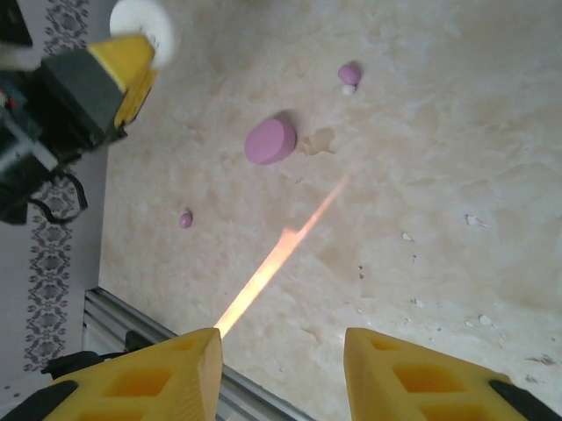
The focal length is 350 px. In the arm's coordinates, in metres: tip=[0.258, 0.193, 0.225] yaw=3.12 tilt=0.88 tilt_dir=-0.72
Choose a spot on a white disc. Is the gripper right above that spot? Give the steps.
White disc: at (133, 17)
Where the gripper would land: (478, 276)
Error right in the image ≈ -0.165 m
Error up in the image ≈ 0.182 m
Image right, in the arm's axes = (cos(yaw), sin(yaw)) = (cos(3.12), sin(3.12)) = (-1.000, 0.022)
Image up, in the arm's axes = (-sin(yaw), cos(yaw)) = (-0.022, -1.000)
Move = error right * image right + error up * image up = -0.165 * (-1.000, 0.022) + 0.182 * (-0.022, -1.000) = (0.161, -0.186) m
Goal = tip + move = (0.258, 0.193) + (0.161, -0.186) = (0.419, 0.007) m
Distance to move = sqrt(0.161^2 + (-0.186)^2) = 0.246 m
Lined up (within 0.02 m)? 0.246 >= 0.02, so no
